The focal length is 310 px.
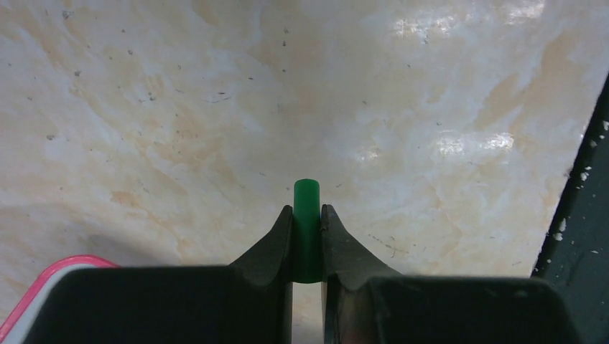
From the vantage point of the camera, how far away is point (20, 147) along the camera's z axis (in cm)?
20.3

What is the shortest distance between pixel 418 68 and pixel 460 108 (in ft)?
0.100

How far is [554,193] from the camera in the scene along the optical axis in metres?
0.174

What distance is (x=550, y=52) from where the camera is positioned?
0.134 m

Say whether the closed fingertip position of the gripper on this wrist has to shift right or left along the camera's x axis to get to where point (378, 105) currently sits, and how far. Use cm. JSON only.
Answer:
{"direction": "right", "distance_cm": 3.5}

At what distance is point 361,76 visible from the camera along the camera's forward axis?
150 mm

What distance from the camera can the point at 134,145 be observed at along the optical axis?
0.623ft

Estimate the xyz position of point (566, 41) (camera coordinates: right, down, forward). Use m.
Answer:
(0.109, -0.056, 0.131)

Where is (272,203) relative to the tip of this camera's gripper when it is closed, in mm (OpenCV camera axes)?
(-24, 1, 54)

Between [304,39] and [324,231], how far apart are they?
0.295 ft

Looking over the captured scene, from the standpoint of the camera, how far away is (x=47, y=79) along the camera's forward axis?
0.562 feet

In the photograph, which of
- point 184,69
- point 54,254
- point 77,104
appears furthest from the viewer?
point 54,254

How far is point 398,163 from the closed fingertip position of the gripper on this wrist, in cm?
6.1

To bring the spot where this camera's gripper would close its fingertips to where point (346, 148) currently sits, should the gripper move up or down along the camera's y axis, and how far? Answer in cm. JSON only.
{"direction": "up", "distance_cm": 3.2}

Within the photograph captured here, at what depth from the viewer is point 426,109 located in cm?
15.5

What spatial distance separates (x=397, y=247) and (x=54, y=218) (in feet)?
0.859

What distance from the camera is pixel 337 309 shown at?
0.066m

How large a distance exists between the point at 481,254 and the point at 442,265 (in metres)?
0.026

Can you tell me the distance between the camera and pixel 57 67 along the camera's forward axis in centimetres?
16.6

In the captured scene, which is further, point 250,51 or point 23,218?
point 23,218

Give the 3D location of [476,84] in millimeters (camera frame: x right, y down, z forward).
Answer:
(79, -41, 145)

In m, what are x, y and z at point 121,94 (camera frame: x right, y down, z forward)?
(-0.105, -0.043, 0.171)

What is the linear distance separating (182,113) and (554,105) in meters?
0.190

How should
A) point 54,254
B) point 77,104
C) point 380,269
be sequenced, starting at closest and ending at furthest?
point 380,269 < point 77,104 < point 54,254

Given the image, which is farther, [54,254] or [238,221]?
[54,254]

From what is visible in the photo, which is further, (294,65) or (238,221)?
(238,221)

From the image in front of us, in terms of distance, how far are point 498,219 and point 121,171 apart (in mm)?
243
